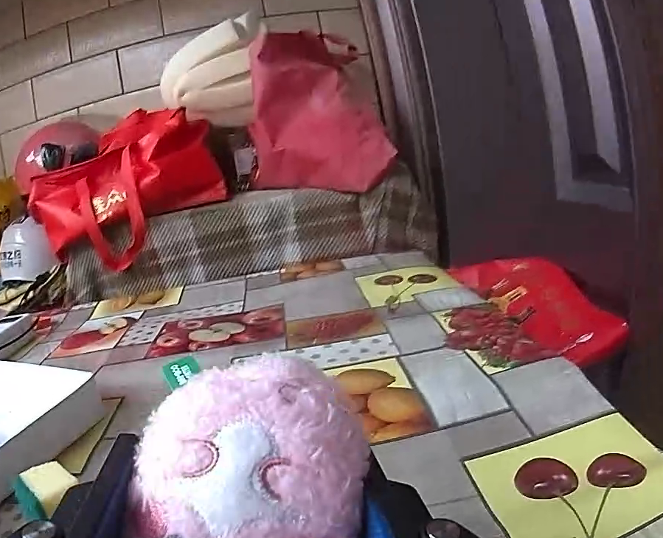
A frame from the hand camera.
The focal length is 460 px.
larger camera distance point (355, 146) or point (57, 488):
Point (355, 146).
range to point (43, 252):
90.8 centimetres.
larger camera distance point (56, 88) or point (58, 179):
Point (56, 88).
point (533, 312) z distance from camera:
68.3 centimetres.
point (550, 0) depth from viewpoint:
59.5 centimetres.
